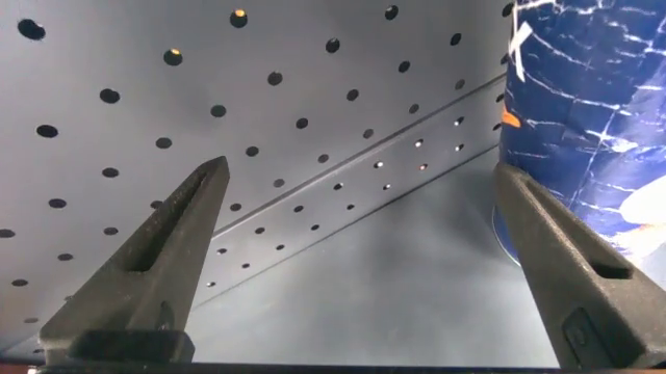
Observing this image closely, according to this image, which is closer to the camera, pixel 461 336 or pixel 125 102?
pixel 125 102

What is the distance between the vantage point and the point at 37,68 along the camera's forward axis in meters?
0.10

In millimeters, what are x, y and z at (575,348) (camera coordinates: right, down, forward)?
(59, 39, 83)

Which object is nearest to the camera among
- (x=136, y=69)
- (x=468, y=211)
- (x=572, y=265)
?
(x=572, y=265)

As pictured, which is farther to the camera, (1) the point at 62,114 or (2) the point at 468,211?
(2) the point at 468,211

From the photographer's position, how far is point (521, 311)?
16.1 cm

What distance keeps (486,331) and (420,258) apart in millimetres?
47

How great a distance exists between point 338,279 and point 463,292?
0.07m

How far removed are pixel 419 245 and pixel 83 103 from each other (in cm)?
16.5

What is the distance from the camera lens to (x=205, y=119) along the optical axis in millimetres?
129

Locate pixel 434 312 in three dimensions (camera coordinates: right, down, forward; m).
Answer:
(0.051, 0.061, 0.172)

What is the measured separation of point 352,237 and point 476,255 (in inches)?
2.73

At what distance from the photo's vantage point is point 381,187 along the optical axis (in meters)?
0.20

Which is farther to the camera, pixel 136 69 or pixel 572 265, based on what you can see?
pixel 136 69

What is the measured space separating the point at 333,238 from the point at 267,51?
0.12m

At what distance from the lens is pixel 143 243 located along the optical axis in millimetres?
85

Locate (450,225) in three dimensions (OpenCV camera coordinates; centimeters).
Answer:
(6.6, 2.0, 19.3)

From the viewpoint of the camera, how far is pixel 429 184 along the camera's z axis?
0.686 feet

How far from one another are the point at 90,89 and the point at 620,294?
15.4 centimetres

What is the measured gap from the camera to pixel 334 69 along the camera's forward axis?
132mm

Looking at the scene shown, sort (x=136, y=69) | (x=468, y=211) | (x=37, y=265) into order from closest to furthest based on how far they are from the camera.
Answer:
(x=136, y=69) < (x=37, y=265) < (x=468, y=211)

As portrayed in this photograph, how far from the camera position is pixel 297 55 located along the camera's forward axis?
4.82 inches

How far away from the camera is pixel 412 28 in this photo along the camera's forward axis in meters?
0.13
